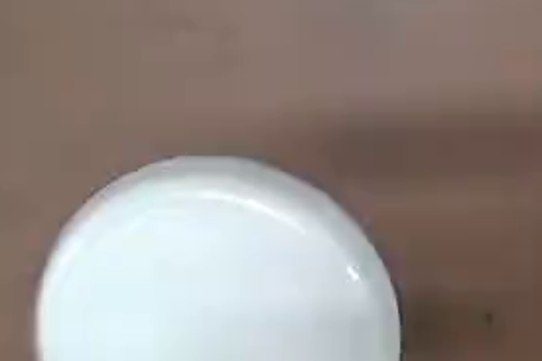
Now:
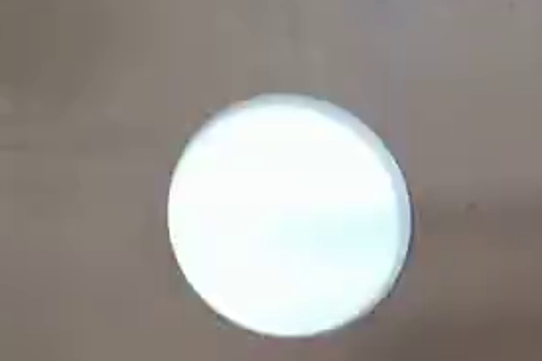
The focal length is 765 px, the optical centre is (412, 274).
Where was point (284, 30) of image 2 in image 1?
[201, 64]
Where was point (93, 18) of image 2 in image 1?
out of view
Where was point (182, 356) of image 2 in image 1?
out of view
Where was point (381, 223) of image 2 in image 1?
[356, 350]
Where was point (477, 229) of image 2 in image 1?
[495, 347]
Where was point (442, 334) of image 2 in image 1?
out of view
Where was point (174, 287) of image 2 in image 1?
out of view
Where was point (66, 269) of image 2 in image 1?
out of view
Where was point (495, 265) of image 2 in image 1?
out of view
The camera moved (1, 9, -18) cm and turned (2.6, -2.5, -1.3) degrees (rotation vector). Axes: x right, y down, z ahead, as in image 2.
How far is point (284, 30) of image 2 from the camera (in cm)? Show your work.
Match in image 1: (201, 64)
Lens distortion: small
Without the rotation = (201, 64) rotated by (-2.6, 2.5, 1.3) degrees = (243, 99)
Parallax in y = 99 − 30 = 69 px
Pixels from centre = 99 − 274 = -175 px
Depth = (focal length × move down − pixels from centre × move ahead) / parallax = (765 × 9 − (-175) × (-18)) / 69 = (6885 − 3150) / 69 = 3735 / 69 = 54.1 cm
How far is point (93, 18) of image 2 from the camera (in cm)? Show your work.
Match in image 1: out of view, so can't triangulate
Depth by eye ≈ 54.7 cm
